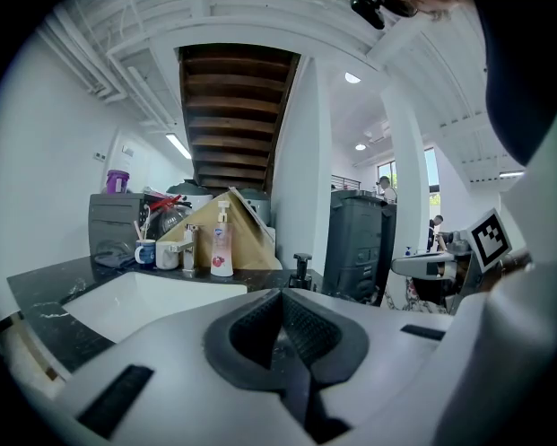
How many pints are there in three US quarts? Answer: There are six pints in three US quarts.
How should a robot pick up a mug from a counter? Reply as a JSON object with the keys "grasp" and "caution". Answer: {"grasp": "hold it by the handle or around the body and keep it upright", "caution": "grip gently and avoid tipping it, as it may break or spill"}
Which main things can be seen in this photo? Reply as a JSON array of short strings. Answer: ["sink", "dark countertop", "pump bottle with pinkish liquid", "mugs", "wooden stairs", "large dark bin", "white walls", "black and white square marker", "gripper"]
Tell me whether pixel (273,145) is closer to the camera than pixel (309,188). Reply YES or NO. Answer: NO
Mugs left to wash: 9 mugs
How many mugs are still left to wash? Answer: 9 mugs
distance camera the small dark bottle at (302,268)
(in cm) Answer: Close to 26 centimetres.
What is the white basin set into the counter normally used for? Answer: Washing hands or dishes
